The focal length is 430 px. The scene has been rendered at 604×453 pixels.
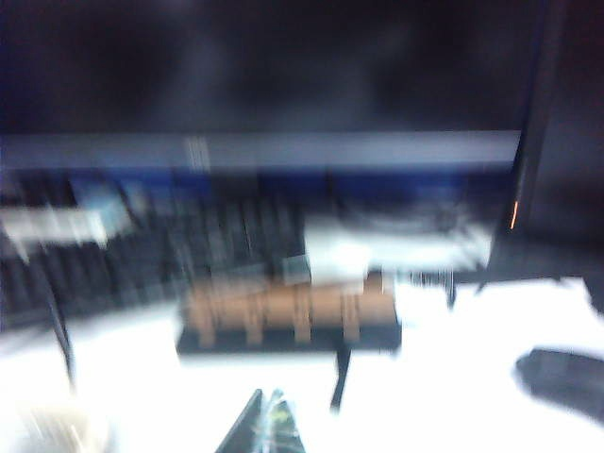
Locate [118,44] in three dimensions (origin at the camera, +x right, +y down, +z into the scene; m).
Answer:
(-0.174, -0.166, 0.396)

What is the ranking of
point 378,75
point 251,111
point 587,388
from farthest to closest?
point 251,111, point 378,75, point 587,388

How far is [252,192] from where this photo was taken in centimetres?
54.2

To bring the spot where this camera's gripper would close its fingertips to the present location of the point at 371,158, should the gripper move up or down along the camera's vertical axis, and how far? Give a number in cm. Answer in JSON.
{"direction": "up", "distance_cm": 10.3}

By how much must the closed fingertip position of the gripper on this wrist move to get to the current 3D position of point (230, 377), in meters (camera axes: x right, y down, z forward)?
(-0.056, 0.091, 0.266)

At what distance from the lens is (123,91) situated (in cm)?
42.0

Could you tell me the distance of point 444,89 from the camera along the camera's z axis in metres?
0.382

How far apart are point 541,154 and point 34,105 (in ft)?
1.653

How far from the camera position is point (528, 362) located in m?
0.329

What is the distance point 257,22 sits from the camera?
1.221 feet

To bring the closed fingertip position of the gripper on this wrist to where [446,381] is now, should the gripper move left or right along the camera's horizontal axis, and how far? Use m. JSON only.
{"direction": "right", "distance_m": 0.120}

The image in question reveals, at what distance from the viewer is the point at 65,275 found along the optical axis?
1.432ft

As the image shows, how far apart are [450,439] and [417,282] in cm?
17.4

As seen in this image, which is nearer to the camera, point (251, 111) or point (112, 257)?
point (251, 111)

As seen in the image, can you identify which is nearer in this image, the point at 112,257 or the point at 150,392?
the point at 150,392

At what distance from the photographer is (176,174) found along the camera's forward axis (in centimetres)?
62.5

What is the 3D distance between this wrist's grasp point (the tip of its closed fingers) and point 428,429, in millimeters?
258

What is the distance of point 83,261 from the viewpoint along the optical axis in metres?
0.451

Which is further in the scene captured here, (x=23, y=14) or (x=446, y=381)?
(x=23, y=14)

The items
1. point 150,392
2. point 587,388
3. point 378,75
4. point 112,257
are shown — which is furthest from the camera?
point 112,257

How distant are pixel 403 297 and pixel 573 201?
191 millimetres

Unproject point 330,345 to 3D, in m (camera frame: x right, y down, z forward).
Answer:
(0.020, 0.102, 0.362)

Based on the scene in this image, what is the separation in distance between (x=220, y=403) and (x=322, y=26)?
32.2 cm

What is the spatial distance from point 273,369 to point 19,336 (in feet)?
0.824

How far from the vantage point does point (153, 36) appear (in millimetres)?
389

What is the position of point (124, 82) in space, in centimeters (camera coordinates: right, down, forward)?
(-17.7, -13.7, 41.5)

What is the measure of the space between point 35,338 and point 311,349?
27.0 centimetres
